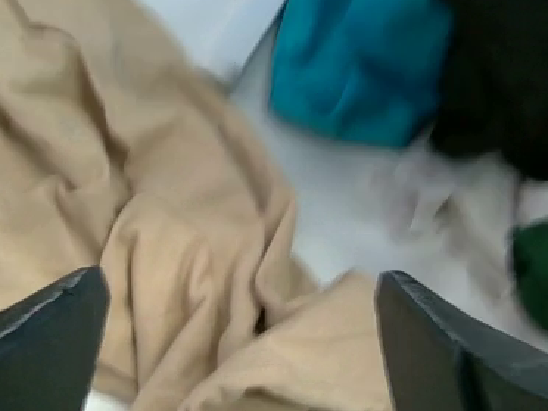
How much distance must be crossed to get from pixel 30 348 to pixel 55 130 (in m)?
0.256

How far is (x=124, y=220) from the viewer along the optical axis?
0.320m

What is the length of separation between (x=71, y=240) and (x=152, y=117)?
0.101m

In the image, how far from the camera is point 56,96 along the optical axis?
0.356 meters

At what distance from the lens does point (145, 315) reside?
0.969ft

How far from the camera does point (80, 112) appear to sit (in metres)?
0.352

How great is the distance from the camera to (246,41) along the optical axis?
1.443 feet

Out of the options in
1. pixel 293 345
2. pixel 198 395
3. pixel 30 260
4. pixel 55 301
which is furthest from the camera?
pixel 30 260

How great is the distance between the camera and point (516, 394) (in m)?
0.070

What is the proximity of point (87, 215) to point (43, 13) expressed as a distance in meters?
0.179

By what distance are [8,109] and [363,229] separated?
0.237 meters

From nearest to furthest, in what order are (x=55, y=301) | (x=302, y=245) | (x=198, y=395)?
(x=55, y=301)
(x=198, y=395)
(x=302, y=245)

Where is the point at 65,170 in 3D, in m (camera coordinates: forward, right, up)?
(0.317, -0.115, 0.020)

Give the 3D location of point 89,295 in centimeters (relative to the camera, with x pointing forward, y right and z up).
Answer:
(13.8, -4.4, -2.2)

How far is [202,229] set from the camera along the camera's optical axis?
1.074ft

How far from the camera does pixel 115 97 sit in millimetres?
360

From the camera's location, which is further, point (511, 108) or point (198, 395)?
point (511, 108)

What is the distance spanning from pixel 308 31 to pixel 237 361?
0.321 meters

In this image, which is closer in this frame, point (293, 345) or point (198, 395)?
point (198, 395)

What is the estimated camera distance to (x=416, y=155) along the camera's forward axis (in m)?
0.455

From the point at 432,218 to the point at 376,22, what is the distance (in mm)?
147

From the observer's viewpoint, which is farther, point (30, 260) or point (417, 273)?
point (417, 273)

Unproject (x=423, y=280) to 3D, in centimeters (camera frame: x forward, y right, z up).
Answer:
(39.3, 10.1, -5.1)
